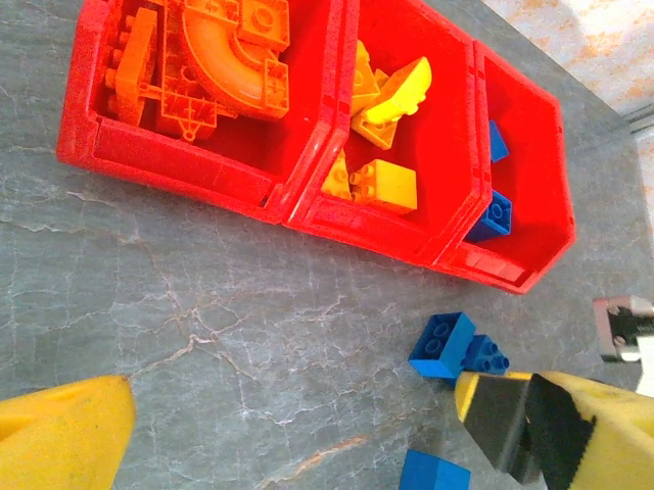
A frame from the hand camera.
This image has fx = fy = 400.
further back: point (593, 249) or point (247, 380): point (593, 249)
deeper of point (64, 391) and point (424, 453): point (424, 453)
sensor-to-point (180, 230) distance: 9.4 inches
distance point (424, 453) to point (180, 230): 8.8 inches
